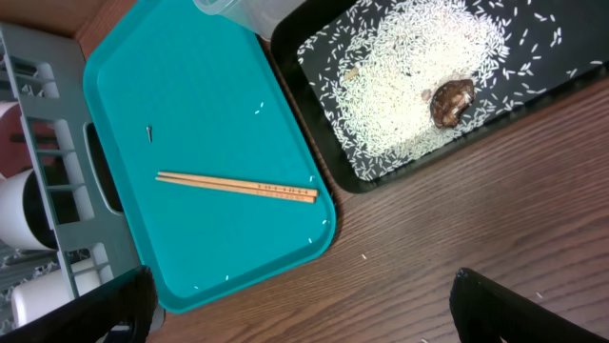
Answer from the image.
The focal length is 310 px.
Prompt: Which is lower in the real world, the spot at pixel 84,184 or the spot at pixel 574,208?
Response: spot at pixel 574,208

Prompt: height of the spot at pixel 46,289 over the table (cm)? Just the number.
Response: 11.3

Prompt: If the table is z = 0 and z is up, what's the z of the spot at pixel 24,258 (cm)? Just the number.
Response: 9.0

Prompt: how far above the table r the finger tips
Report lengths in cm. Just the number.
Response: 22.4

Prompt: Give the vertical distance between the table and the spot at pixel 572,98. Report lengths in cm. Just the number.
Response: 0.0

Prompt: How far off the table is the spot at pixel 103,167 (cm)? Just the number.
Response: 2.3

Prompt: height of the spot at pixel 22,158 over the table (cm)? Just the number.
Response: 9.4

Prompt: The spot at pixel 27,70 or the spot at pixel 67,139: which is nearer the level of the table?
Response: spot at pixel 67,139

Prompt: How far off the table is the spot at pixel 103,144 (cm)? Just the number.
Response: 1.7

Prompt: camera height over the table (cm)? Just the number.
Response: 30.8

